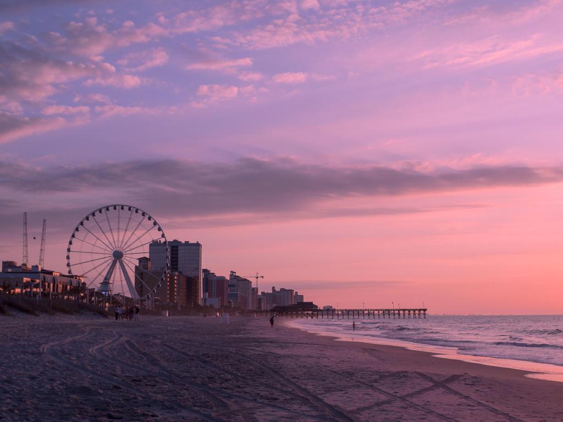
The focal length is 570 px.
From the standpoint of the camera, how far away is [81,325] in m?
45.6

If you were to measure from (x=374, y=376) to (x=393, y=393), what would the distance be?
11.9 feet

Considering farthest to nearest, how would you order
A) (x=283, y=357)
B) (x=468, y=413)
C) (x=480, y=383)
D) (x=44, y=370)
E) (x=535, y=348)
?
(x=535, y=348)
(x=283, y=357)
(x=480, y=383)
(x=44, y=370)
(x=468, y=413)

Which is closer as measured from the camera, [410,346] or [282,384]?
[282,384]

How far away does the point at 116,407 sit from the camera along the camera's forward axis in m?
9.95

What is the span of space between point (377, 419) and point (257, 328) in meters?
55.2

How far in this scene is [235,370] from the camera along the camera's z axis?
16734 mm

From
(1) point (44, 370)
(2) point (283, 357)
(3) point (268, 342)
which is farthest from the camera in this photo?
(3) point (268, 342)

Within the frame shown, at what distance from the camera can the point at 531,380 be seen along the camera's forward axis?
60.2ft

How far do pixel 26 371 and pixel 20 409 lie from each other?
4739 millimetres

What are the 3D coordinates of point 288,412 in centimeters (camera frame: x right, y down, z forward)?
(12, 365, 1041)

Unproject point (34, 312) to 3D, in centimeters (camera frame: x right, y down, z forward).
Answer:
(-2457, 1016, 5725)

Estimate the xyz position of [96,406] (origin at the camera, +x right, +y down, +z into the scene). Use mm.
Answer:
(-3207, 3389, 9961)

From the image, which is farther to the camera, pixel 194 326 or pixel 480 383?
pixel 194 326

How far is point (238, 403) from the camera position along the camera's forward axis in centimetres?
1109

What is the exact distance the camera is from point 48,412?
29.9 ft

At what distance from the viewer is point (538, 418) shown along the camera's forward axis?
11.0 metres

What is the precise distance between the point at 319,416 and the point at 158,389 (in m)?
3.88

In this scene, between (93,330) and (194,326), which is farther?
(194,326)

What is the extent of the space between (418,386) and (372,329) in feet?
214

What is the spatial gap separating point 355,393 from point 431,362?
38.6 ft

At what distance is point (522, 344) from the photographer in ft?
142

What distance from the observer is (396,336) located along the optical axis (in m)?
55.7
